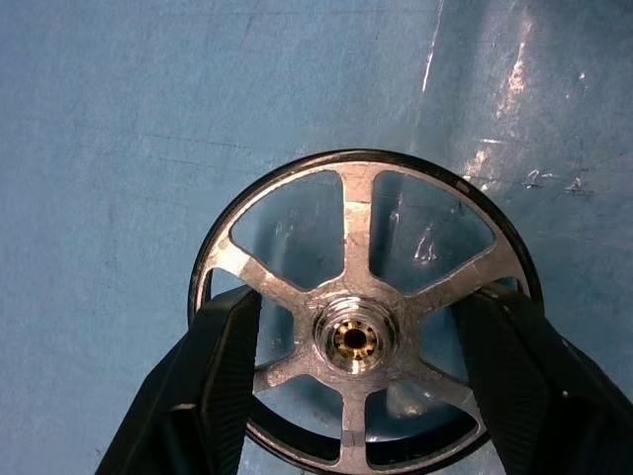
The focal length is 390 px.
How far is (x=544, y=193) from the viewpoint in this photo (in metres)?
0.101

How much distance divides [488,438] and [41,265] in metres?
0.184

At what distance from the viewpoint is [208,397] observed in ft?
0.212

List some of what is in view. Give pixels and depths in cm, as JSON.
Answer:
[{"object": "spoked rotor", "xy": [358, 322], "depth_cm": 9.1}]

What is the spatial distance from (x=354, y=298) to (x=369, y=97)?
63mm

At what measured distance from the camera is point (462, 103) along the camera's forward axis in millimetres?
108

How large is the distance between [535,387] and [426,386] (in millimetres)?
31

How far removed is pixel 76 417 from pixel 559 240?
0.641ft

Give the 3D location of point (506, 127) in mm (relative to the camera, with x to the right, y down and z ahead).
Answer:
(51, -31, 104)

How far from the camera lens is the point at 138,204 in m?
0.149

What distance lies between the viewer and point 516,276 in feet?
0.297

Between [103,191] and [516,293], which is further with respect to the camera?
[103,191]

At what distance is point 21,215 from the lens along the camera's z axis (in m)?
0.174

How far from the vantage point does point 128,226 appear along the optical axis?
0.152 meters

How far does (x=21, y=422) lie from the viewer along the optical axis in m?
0.181

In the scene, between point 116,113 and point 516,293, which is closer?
point 516,293

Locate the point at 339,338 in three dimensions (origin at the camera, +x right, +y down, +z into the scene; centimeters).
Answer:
(0.5, 2.3, 9.3)

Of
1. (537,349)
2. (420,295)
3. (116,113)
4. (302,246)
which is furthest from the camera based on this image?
(116,113)
